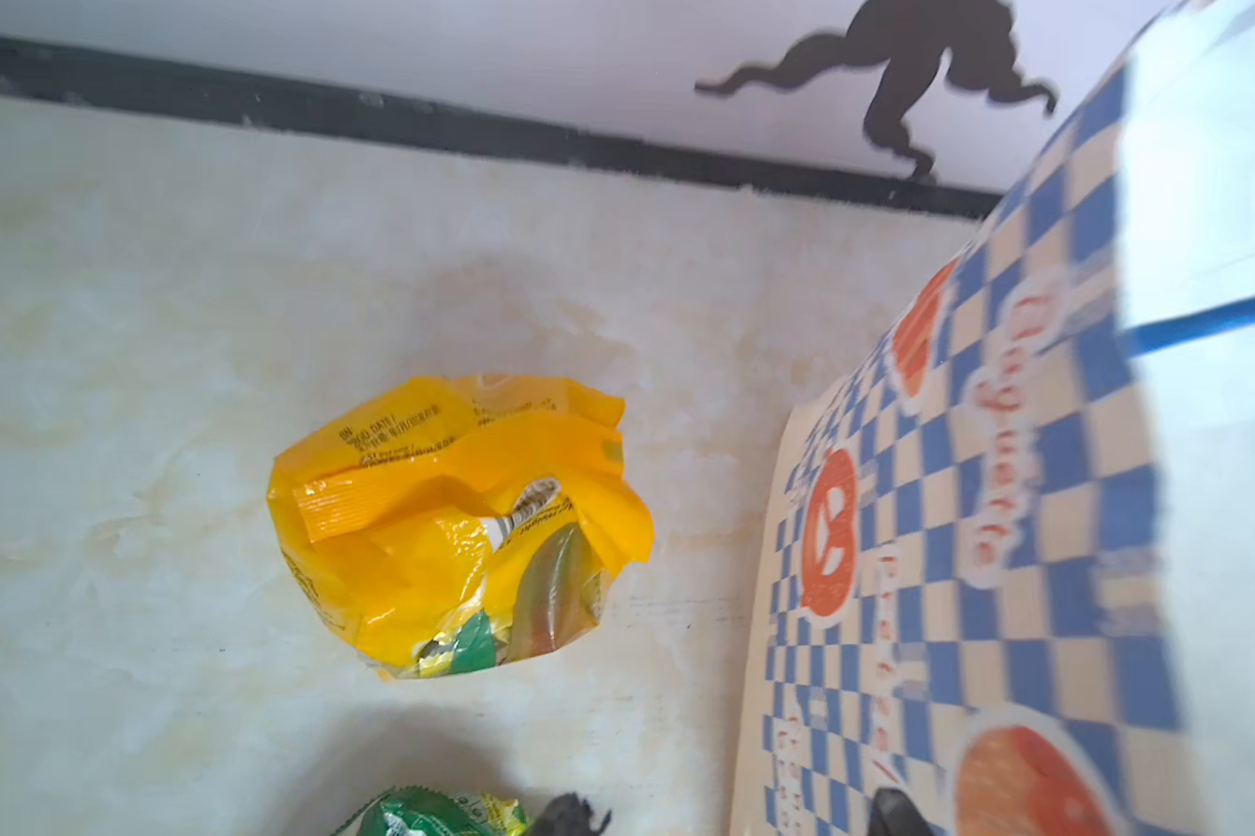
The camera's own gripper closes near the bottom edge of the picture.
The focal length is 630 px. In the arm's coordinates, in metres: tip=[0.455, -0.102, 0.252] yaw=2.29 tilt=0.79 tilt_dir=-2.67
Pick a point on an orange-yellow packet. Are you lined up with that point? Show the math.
Orange-yellow packet: at (459, 511)
Where the gripper would land, going straight down: (602, 726)
Offset right in the picture ≈ -0.058 m
Offset up in the picture ≈ 0.070 m
Picture right, in the arm's axes = (cos(yaw), sin(yaw)) = (cos(2.29), sin(2.29)) = (-0.659, 0.752)
Picture up, in the arm's axes = (-sin(yaw), cos(yaw)) = (-0.752, -0.659)
Move = offset right * picture right + offset up * picture up = -0.058 * (-0.659, 0.752) + 0.070 * (-0.752, -0.659) = (-0.014, -0.090) m
New position = tip + move = (0.455, -0.102) + (-0.014, -0.090) = (0.441, -0.192) m
Length of the move = sqrt((-0.014)^2 + (-0.090)^2) = 0.091 m
Lined up (within 0.02 m)? 0.091 >= 0.02, so no
